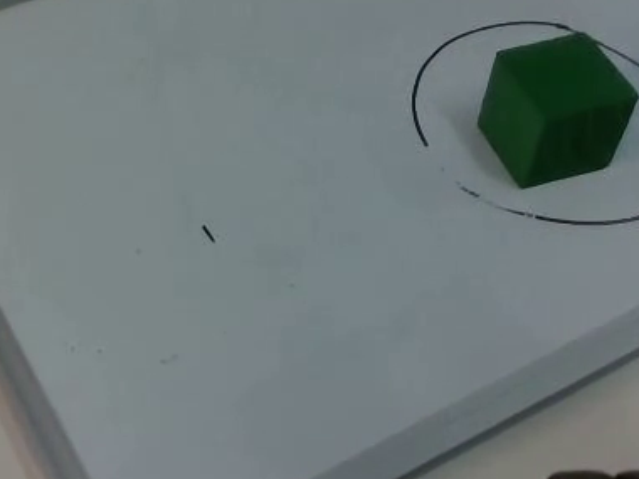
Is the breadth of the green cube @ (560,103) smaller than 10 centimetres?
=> Yes
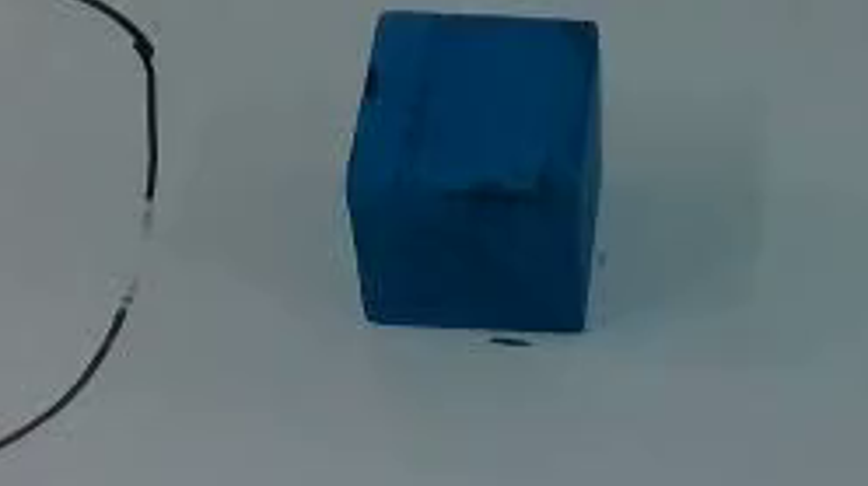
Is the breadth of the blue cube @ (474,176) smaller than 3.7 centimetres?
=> No
